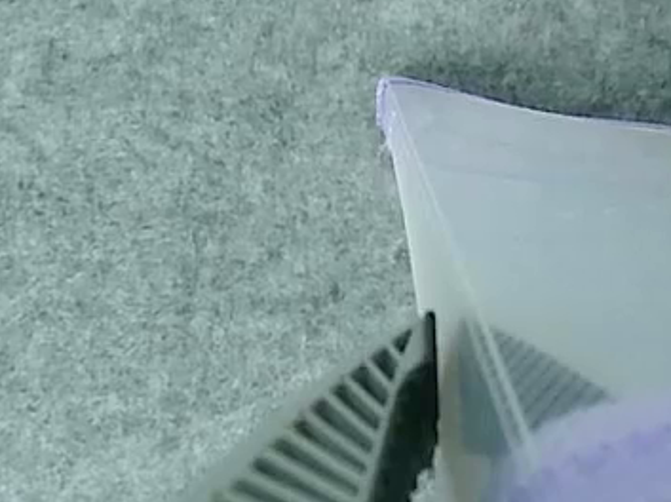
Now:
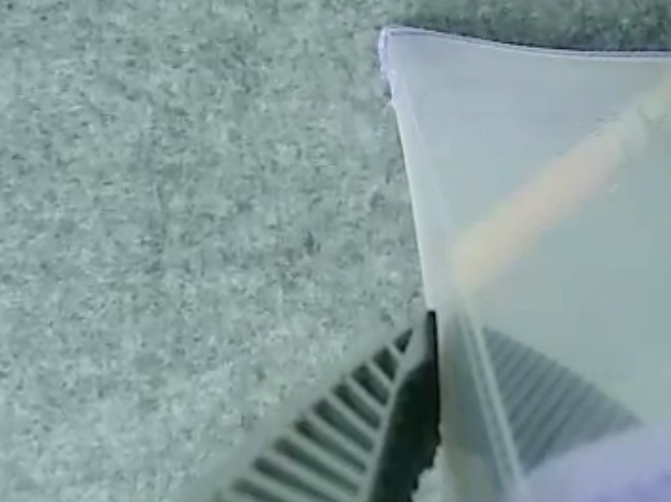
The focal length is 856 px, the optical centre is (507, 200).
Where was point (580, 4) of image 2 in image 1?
[601, 76]
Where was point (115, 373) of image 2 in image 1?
[140, 411]
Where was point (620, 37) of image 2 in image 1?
[637, 107]
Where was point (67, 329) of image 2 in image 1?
[97, 366]
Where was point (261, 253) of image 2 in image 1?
[288, 300]
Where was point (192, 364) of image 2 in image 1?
[216, 404]
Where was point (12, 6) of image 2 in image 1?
[66, 57]
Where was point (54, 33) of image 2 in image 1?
[104, 83]
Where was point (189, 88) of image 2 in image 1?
[228, 140]
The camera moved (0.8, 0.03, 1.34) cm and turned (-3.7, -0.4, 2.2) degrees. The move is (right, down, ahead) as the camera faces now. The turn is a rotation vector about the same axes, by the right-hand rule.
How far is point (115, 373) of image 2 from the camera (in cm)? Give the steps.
Match in image 1: (140, 411)
Lens distortion: small
Without the rotation = (140, 411) rotated by (3.7, 0.4, -2.2) degrees = (159, 366)
Disparity in x = 159 - 115 = 44 px
Pixels from centre = 159 - 507 = -348 px
Depth = (focal length × move right - pixels from centre × move ahead) / disparity = (856 × 0.8 - (-348) × 1.34) / 44 = (684.8 - (-466.32)) / 44 = 1151.12 / 44 = 26.2 cm
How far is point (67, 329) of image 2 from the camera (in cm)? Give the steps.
Match in image 1: (97, 366)
Lens distortion: small
Without the rotation = (97, 366) rotated by (3.7, 0.4, -2.2) degrees = (114, 324)
Disparity in x = 114 - 67 = 47 px
Pixels from centre = 114 - 507 = -393 px
Depth = (focal length × move right - pixels from centre × move ahead) / disparity = (856 × 0.8 - (-393) × 1.34) / 47 = (684.8 - (-526.62)) / 47 = 1211.42 / 47 = 25.8 cm
